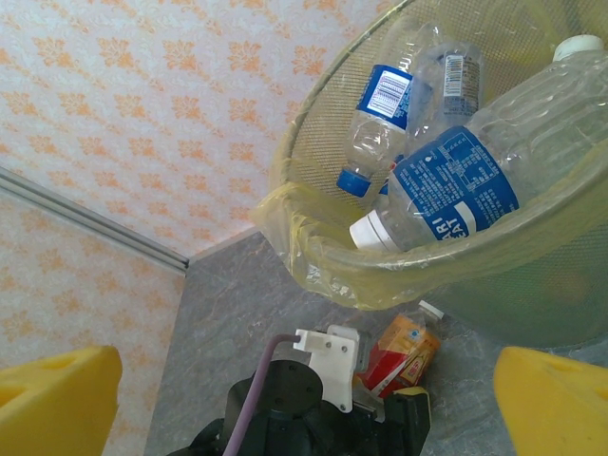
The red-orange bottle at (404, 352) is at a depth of 40.4 cm.
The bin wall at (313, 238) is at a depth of 25.2 cm.
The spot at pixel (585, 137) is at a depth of 17.9 cm.
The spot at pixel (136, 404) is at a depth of 81.4 cm.
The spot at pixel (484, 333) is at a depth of 37.8 cm.
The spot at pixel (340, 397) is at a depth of 34.8 cm.
